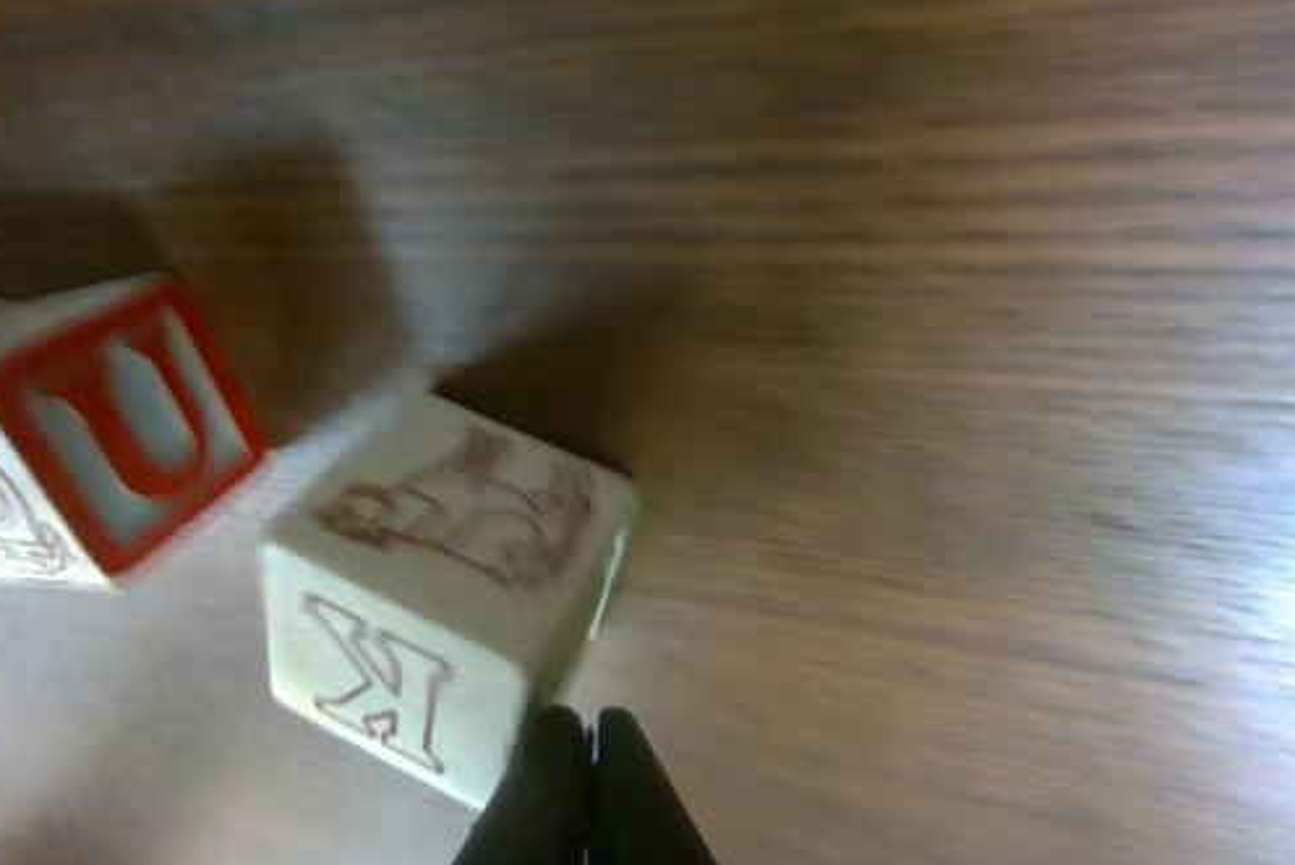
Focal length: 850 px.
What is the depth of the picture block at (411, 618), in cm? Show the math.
Real size ≈ 3.9 cm
Edge pixels: (349, 739), (508, 433)
Apparent size = √((508 − 349)² + (739 − 433)²) = 345 px
Distance from the camera = focal length × real size / apparent size = 850 × 3.9 / 345 = 9.6 cm
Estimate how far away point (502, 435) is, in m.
0.102
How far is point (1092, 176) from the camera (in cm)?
6.5
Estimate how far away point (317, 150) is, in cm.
9.3
